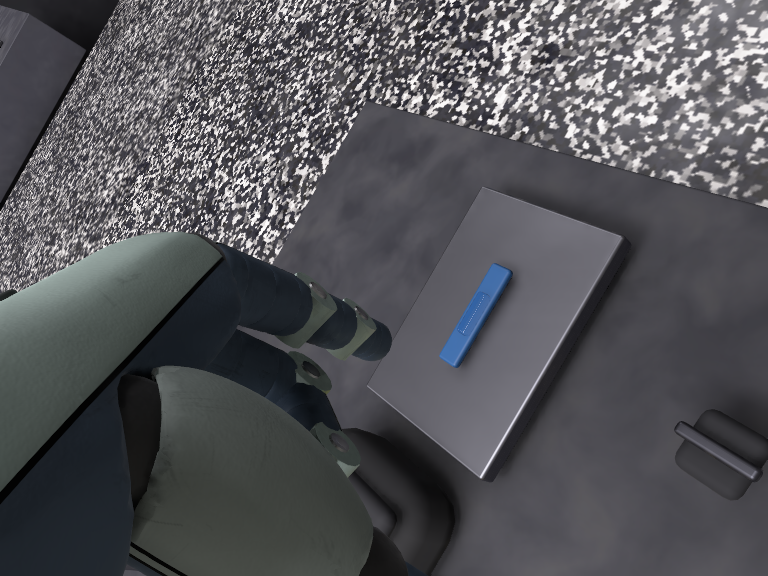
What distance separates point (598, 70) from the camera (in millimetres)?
400

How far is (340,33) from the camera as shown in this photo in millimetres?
610

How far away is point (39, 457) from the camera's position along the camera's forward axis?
0.062m

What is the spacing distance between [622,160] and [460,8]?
0.216 m

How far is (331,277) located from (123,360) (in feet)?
1.326

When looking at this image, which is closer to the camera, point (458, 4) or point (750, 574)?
point (750, 574)

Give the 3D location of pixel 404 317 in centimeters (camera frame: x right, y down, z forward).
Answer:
(1.3, 1.9, 42.2)

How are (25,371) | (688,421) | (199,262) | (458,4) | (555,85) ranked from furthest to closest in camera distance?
(458,4), (555,85), (688,421), (199,262), (25,371)

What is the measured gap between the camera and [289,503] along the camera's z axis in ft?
0.262

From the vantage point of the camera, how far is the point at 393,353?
1.275 ft

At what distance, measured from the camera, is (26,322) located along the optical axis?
0.074 m

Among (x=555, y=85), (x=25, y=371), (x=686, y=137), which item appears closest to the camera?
(x=25, y=371)

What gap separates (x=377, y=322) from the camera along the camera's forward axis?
0.602 ft

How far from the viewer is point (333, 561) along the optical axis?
83 mm

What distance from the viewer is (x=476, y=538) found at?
33.6 cm

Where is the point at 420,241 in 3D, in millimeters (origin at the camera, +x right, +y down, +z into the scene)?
(24, -31, 438)

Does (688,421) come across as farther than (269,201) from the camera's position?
No

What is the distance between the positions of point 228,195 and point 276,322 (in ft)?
1.707

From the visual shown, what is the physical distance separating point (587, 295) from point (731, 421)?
8.9 centimetres

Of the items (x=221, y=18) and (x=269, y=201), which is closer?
(x=269, y=201)

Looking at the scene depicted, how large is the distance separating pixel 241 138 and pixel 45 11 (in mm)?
1188

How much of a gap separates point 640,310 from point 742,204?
68mm

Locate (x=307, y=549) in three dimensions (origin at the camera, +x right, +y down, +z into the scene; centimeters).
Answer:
(-0.9, 3.2, 8.1)
